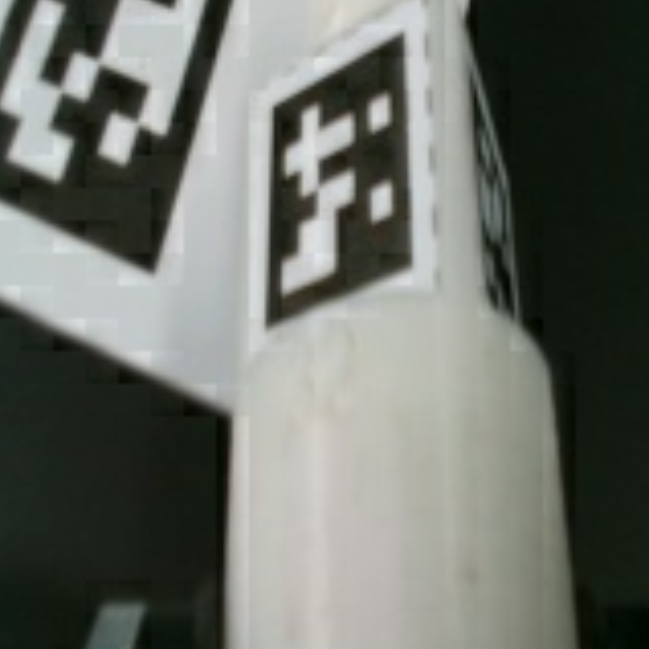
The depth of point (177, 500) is 11.7cm.
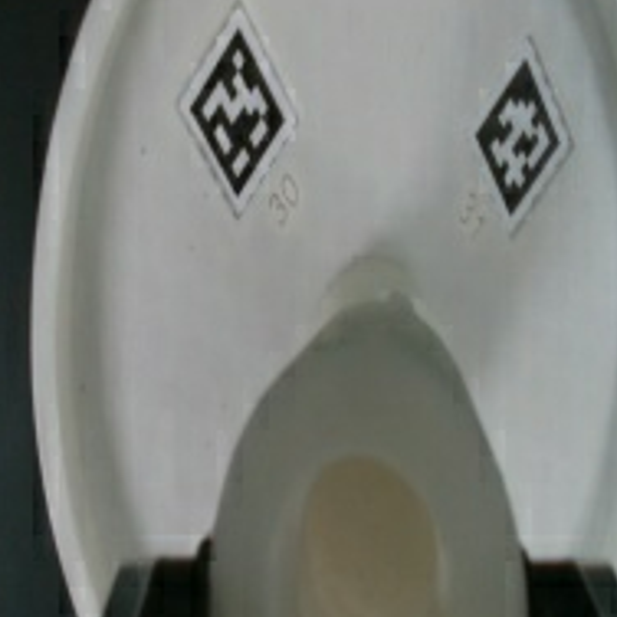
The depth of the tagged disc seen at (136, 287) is 17.1cm.
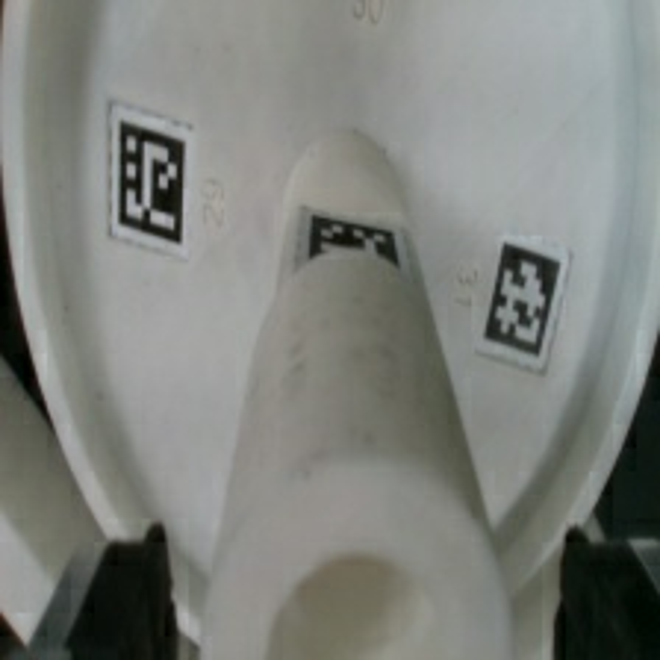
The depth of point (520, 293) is 16.1cm.
